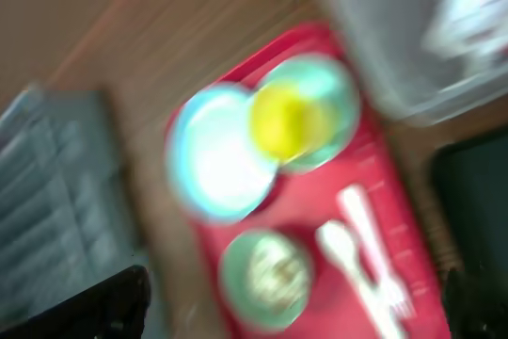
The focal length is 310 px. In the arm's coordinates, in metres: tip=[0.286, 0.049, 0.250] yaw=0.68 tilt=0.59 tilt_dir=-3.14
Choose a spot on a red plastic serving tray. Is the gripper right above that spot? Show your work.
Red plastic serving tray: pixel (300, 207)
Spot straight below the gripper: (411, 186)
Error right in the picture ≈ -0.132 m
Error up in the picture ≈ -0.036 m
Picture right, in the arm's axes = (cos(yaw), sin(yaw)) = (cos(0.68), sin(0.68)) = (0.778, 0.629)
Picture up, in the arm's axes = (-sin(yaw), cos(yaw)) = (-0.629, 0.778)
Move = error right · picture right + error up · picture up = -0.132 · (0.778, 0.629) + (-0.036) · (-0.629, 0.778) = (-0.080, -0.111) m
New position = tip + move = (0.286, 0.049) + (-0.080, -0.111) = (0.206, -0.062) m
Length of the move = √((-0.080)² + (-0.111)²) = 0.137 m
Lined up (within 0.02 m)? 0.137 ≥ 0.02, so no
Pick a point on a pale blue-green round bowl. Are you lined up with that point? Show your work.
Pale blue-green round bowl: pixel (319, 75)
Spot straight below the gripper: (411, 186)
Error right in the picture ≈ -0.098 m
Error up in the picture ≈ 0.120 m
Picture right, in the arm's axes = (cos(yaw), sin(yaw)) = (cos(0.68), sin(0.68)) = (0.778, 0.629)
Picture up, in the arm's axes = (-sin(yaw), cos(yaw)) = (-0.629, 0.778)
Move = error right · picture right + error up · picture up = -0.098 · (0.778, 0.629) + 0.120 · (-0.629, 0.778) = (-0.152, 0.032) m
New position = tip + move = (0.286, 0.049) + (-0.152, 0.032) = (0.134, 0.081) m
Length of the move = √((-0.152)² + 0.032²) = 0.155 m
Lined up (within 0.02 m)? 0.155 ≥ 0.02, so no
